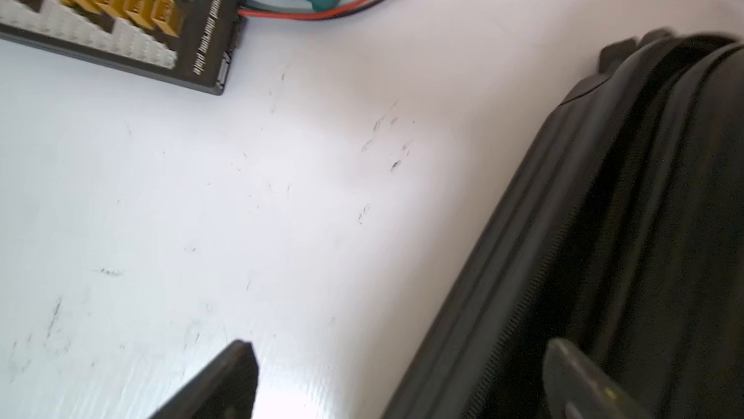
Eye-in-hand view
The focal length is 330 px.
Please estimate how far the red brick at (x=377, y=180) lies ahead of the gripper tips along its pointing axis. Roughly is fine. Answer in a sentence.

I'd need a view that shows the red brick, and this one doesn't.

How deep is the black connector board at (x=84, y=3) relative to the fingertips, in the gripper's pointing direction? Roughly is fine. Tell me briefly.

Something like 14 cm.

